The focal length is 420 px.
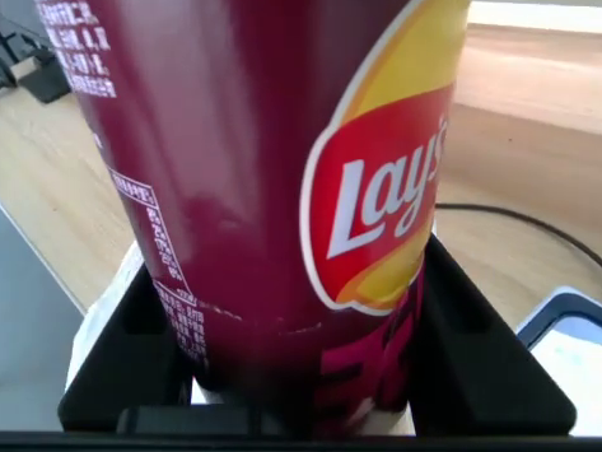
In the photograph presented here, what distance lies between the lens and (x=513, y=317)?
0.34 m

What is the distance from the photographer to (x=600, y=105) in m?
0.46

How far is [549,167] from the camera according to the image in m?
0.46

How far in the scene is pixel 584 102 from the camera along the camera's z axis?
465 millimetres

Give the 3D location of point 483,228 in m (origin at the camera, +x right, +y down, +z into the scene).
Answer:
(0.173, 0.003, 0.412)

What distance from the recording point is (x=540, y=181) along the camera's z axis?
0.45 metres

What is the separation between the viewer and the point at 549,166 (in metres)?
0.46

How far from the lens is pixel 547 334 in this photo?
260mm

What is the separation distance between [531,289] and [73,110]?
79.9 centimetres

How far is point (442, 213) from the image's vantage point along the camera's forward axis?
434 millimetres

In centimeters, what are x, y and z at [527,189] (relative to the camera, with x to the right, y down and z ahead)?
(22.9, -3.7, 44.1)

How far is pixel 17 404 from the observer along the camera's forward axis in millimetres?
1357

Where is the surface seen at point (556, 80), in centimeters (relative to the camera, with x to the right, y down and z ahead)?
(27.5, -15.7, 46.9)
